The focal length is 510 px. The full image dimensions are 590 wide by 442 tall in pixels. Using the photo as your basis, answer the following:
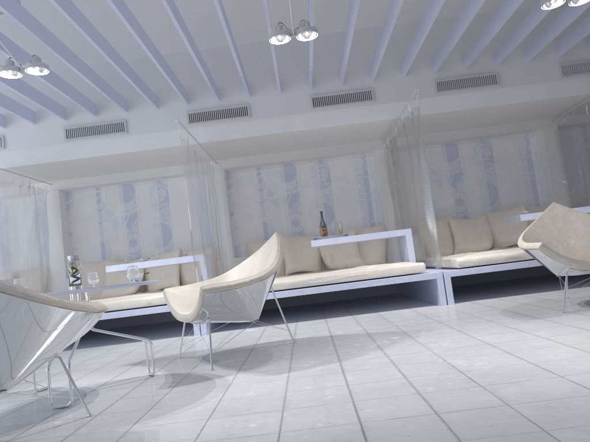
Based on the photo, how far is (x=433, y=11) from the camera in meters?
4.30

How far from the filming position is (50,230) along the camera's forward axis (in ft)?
22.0

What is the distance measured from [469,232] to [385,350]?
4007 mm

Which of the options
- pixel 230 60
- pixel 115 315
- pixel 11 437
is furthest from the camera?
pixel 230 60

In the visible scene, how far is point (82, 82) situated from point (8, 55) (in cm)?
177

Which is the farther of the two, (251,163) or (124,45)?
(251,163)

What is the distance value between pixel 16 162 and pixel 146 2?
8.11 feet

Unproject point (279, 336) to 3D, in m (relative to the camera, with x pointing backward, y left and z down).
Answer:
(-3.86, 0.12, 0.87)

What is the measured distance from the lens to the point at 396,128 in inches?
229

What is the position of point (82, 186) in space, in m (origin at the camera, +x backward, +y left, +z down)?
(-6.75, 2.81, -0.45)

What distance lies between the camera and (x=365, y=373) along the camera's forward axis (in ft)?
7.56

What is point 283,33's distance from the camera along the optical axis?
12.5 feet

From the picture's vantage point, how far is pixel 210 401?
7.03 feet

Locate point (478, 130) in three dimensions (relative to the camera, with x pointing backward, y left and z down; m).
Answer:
(-6.68, -2.40, -1.18)

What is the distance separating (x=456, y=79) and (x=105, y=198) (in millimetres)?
4715

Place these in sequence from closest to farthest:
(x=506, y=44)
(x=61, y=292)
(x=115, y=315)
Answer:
1. (x=61, y=292)
2. (x=115, y=315)
3. (x=506, y=44)

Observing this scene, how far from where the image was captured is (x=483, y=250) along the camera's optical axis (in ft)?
20.5

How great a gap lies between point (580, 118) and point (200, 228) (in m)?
4.57

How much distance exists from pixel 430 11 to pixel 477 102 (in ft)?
5.38

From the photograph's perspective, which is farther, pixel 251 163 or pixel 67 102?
pixel 251 163

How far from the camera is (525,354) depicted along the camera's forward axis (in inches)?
89.5

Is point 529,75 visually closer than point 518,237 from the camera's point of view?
Yes

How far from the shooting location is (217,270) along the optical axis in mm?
5875
